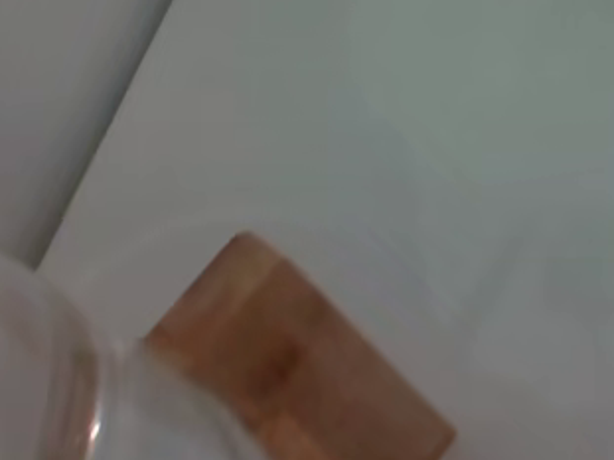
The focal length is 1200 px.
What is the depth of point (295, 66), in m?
0.474
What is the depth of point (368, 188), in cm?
43.3
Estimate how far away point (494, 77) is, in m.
0.443
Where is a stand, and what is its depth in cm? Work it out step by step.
Position in the image: (307, 395)
Edge pixels: (258, 437), (361, 336)
Apparent size = √((361 − 258)² + (437 − 336)²) = 144 px
Physical size ≈ 3.6 cm
Depth = focal length × physical size / apparent size = 1200 × 3.6 / 144 = 30.0 cm
